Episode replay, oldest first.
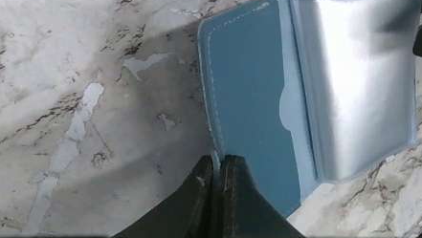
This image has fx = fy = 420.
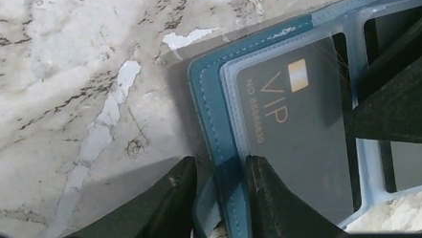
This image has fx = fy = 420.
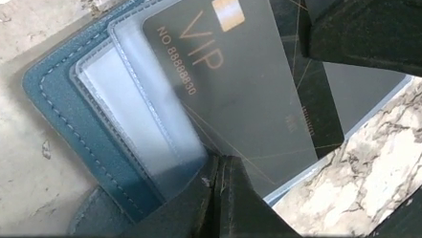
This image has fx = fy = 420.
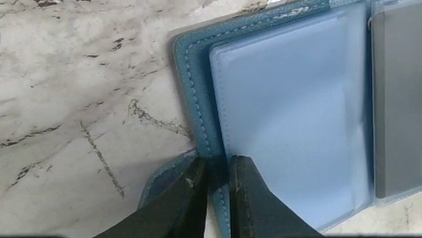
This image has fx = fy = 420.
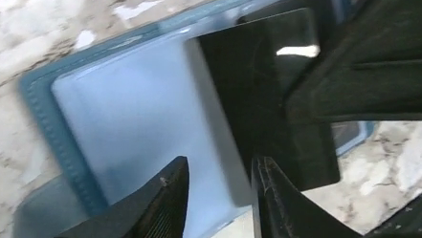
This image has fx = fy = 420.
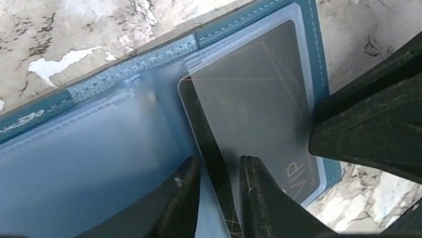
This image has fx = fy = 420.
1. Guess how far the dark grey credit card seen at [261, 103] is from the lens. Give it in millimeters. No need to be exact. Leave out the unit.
165
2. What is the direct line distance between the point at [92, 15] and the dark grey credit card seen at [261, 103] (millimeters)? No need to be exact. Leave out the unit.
73
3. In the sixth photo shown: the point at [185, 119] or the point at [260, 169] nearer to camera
point at [260, 169]
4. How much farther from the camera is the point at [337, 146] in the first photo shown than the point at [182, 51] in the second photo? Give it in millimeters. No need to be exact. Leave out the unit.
50
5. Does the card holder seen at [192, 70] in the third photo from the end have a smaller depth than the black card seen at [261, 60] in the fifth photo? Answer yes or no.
Yes.
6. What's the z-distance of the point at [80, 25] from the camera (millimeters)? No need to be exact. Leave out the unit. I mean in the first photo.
148
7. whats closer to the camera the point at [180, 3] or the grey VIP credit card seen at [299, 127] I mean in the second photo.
point at [180, 3]
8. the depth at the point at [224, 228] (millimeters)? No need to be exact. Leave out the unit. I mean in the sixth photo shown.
175
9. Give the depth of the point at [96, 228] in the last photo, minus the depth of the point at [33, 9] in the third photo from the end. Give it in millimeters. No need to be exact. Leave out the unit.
-33
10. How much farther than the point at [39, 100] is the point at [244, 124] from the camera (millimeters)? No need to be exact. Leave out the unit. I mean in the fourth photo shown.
20
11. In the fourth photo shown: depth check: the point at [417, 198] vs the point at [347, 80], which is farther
point at [417, 198]
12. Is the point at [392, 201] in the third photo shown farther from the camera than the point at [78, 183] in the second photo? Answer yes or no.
Yes.
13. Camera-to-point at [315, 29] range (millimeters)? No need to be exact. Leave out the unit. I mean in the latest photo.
172
